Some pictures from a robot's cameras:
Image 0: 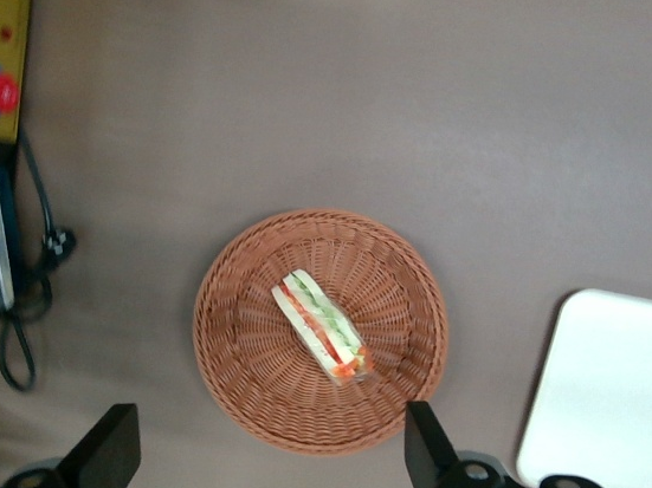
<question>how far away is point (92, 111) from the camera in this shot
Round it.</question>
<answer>around 56 centimetres</answer>
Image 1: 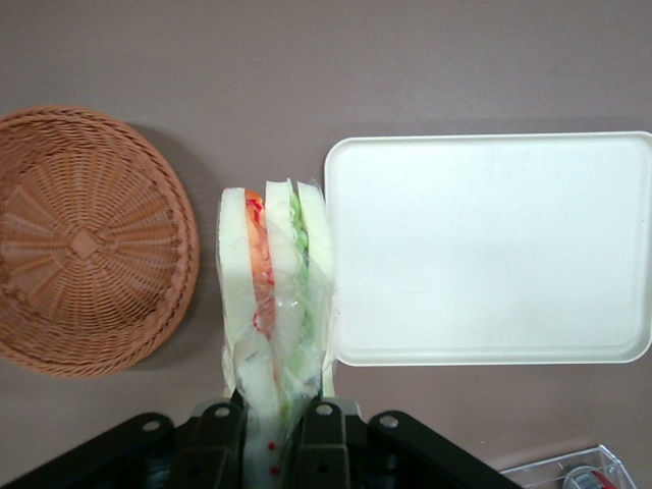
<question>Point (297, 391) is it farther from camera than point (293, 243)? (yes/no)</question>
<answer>no</answer>
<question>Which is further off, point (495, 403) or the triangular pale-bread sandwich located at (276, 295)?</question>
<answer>point (495, 403)</answer>
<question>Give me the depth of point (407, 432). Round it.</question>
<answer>around 10 centimetres</answer>
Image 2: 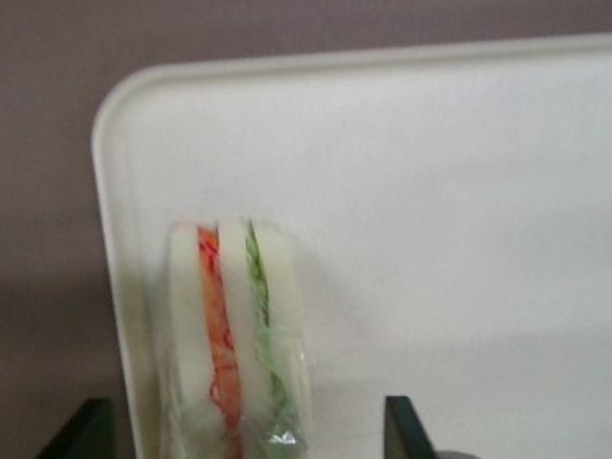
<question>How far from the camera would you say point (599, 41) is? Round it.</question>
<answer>around 25 centimetres</answer>
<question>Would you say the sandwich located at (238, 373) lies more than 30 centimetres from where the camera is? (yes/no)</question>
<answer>no</answer>
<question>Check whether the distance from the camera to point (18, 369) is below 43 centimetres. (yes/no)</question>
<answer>yes</answer>
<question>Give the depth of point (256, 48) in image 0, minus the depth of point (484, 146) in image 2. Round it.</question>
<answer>30 centimetres</answer>
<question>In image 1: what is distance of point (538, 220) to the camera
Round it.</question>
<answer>around 46 centimetres</answer>
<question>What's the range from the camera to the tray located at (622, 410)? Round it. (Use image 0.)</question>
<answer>around 57 centimetres</answer>
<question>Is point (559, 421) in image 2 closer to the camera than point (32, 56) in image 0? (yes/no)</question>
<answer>yes</answer>
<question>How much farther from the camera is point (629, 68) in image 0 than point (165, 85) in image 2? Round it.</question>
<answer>29 centimetres</answer>
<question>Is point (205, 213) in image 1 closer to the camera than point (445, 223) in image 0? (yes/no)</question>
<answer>yes</answer>
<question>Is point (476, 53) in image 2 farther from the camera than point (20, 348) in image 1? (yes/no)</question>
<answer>no</answer>
